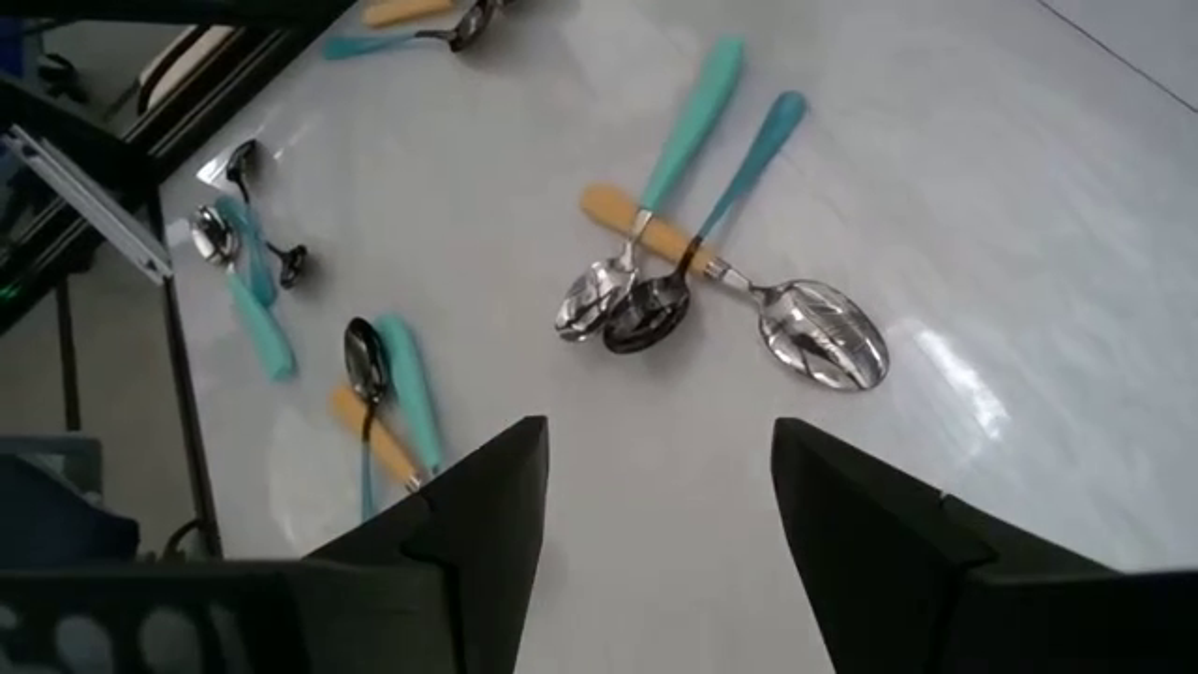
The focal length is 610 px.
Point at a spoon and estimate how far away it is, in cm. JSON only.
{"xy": [646, 317], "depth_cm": 29.8}
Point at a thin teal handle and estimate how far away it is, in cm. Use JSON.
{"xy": [268, 337], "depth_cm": 43.4}
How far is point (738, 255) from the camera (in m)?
0.317
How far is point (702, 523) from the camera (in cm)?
28.7
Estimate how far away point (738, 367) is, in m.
0.301
